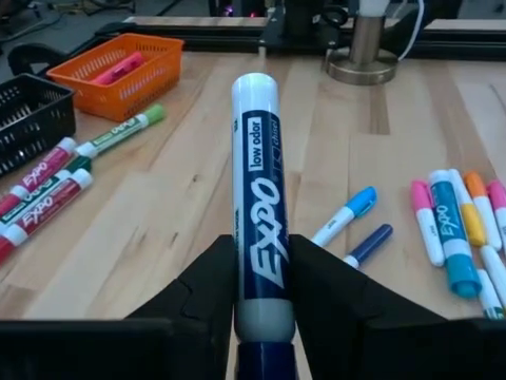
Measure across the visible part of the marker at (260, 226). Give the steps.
Real span ~ 1.5 cm
Edge pixels: (234, 227), (287, 226)
Span in pixels = sqrt((287 - 234)**2 + (227 - 226)**2) = 53 px
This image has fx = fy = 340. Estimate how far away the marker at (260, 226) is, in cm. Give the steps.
Depth = focal length * real span / span in pixels = 340 * 1.5 / 53 = 9.6 cm
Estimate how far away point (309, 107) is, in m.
0.43
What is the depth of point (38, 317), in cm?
24.2
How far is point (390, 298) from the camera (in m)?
0.07
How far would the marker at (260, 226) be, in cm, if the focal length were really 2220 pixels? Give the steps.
Depth = focal length * real span / span in pixels = 2220 * 1.5 / 53 = 62.8 cm
